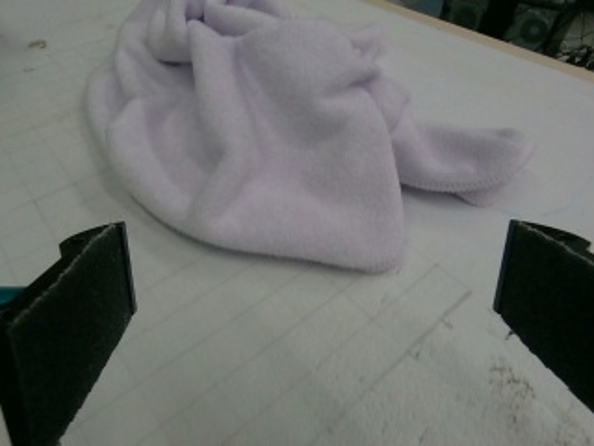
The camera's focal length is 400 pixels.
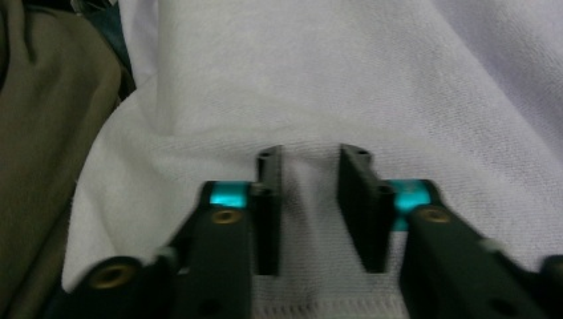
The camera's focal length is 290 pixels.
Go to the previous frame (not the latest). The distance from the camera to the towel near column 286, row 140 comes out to 21.8 cm.
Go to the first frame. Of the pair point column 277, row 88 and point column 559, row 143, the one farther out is point column 559, row 143.
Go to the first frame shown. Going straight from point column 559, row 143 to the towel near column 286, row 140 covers 20.0 cm.
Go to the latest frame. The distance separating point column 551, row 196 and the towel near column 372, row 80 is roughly 8.8 cm.
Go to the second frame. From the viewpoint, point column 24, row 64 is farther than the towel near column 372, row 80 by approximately 3.3 cm.
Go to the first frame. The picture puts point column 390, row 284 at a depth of 19.7 cm.
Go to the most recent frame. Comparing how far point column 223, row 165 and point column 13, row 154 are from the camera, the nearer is point column 223, row 165.
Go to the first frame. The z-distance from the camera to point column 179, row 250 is 20.2 cm.
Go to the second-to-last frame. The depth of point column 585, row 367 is 7.6 cm.
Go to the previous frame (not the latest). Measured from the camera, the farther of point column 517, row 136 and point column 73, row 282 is point column 517, row 136.
